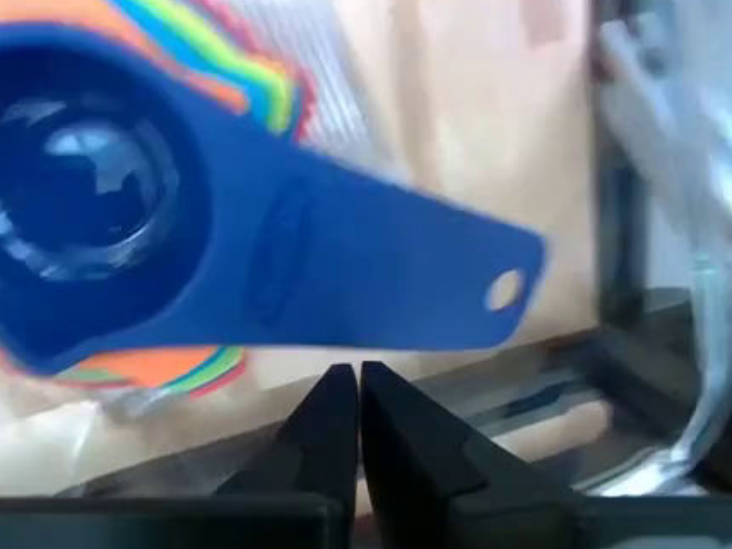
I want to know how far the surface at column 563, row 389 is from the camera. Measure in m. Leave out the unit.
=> 0.217
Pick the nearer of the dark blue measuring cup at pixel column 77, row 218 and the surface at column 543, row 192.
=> dark blue measuring cup at pixel column 77, row 218
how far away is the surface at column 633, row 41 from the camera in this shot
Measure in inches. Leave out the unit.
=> 7.4
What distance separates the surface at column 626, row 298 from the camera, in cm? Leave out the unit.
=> 22.7
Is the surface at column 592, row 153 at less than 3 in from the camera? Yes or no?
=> No
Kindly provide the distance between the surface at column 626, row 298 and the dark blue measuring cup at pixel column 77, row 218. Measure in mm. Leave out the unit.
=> 203
